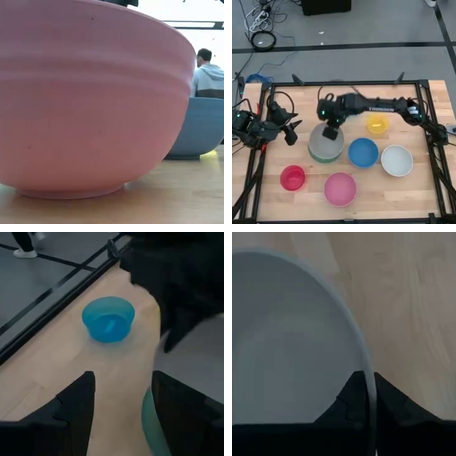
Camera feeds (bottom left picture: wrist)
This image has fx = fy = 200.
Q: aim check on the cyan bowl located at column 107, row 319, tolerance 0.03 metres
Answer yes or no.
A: no
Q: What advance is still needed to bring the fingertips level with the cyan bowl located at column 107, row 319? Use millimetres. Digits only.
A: 398
